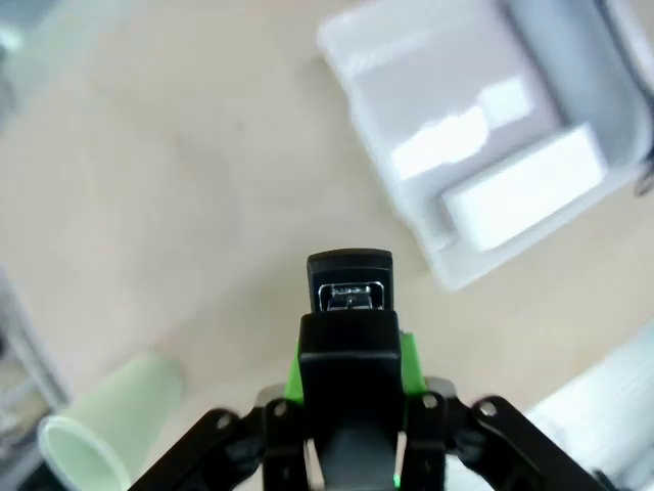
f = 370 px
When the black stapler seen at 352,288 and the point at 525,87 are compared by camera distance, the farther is the point at 525,87.
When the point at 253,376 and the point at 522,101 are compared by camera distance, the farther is the point at 253,376.
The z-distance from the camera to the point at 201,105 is 13 inches.
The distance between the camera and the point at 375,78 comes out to 12 inches.
